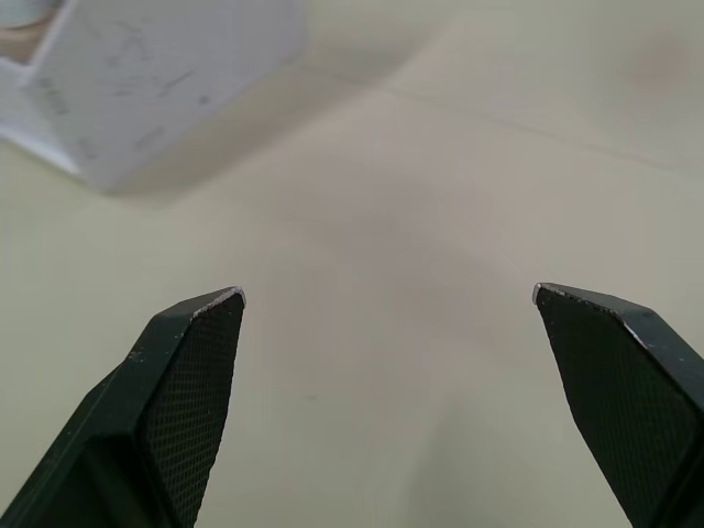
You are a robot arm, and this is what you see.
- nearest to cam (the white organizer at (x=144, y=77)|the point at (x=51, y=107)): The point at (x=51, y=107)
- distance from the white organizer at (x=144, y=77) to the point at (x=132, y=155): 4.4 cm
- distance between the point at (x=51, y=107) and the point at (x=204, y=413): 19.9 cm
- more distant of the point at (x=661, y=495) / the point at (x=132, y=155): The point at (x=132, y=155)
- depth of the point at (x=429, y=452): 10.3 cm
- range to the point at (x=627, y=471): 6.9 cm
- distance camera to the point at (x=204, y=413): 7.4 cm
